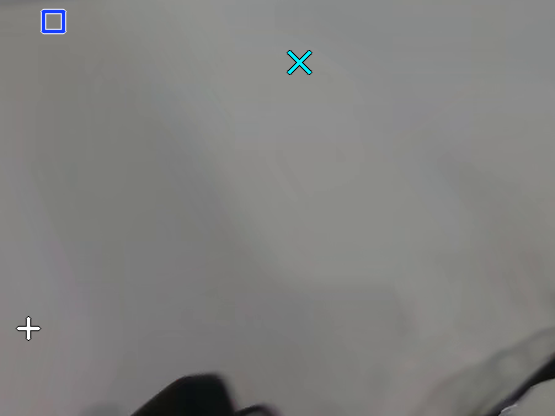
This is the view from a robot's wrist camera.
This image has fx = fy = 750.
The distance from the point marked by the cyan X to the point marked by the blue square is 19 centimetres.
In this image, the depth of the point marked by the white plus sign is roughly 43 centimetres.
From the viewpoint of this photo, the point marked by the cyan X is 58 centimetres away.
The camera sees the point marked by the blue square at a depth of 55 centimetres.
